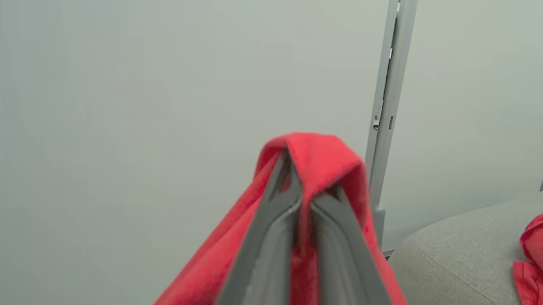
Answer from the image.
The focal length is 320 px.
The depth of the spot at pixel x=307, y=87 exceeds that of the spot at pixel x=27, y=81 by 0.183m.
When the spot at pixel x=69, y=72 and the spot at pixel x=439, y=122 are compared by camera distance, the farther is the spot at pixel x=439, y=122.
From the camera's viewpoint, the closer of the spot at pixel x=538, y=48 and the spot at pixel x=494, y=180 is the spot at pixel x=538, y=48.
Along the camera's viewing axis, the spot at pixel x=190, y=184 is 0.596m out.
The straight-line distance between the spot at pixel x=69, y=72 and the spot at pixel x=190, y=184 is 0.262m.
